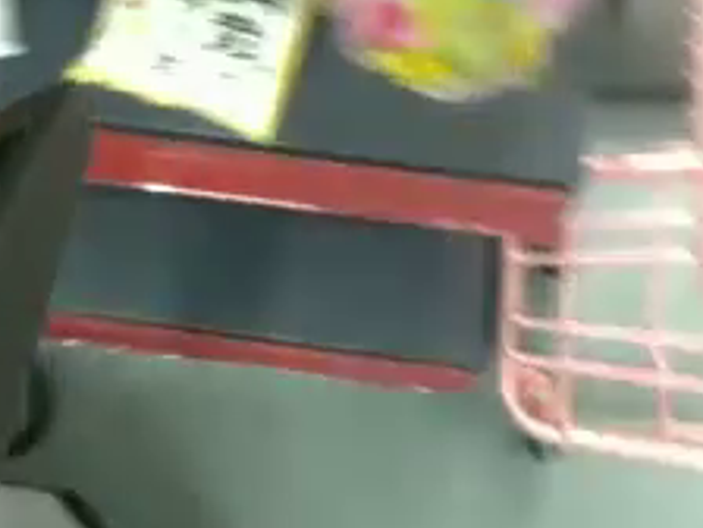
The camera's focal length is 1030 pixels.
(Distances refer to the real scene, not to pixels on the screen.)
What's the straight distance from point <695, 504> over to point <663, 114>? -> about 17.5 inches
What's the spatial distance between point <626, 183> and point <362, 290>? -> about 13.6 inches
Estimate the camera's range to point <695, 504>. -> about 44.2 inches
